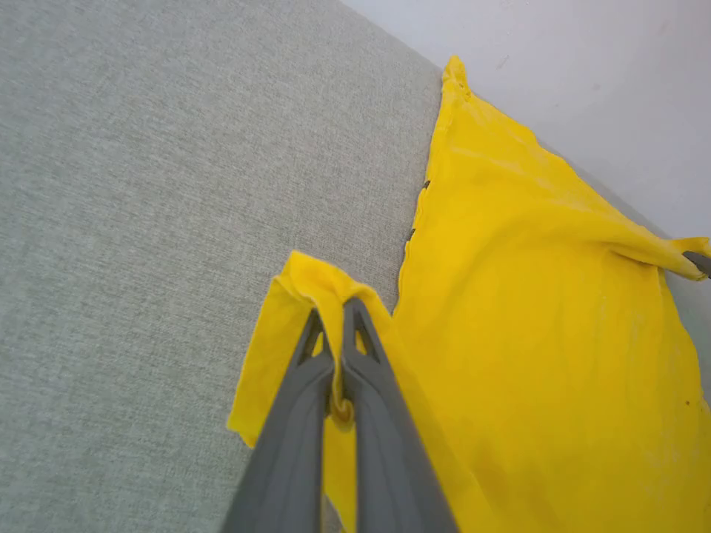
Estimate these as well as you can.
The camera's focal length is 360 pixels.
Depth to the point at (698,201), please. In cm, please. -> 61.9 cm
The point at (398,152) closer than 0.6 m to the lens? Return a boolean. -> True
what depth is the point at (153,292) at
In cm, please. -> 14.0 cm
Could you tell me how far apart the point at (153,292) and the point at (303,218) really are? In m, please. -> 0.075 m
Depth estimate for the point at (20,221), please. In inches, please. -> 5.0 in
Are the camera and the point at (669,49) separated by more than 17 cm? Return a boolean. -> True
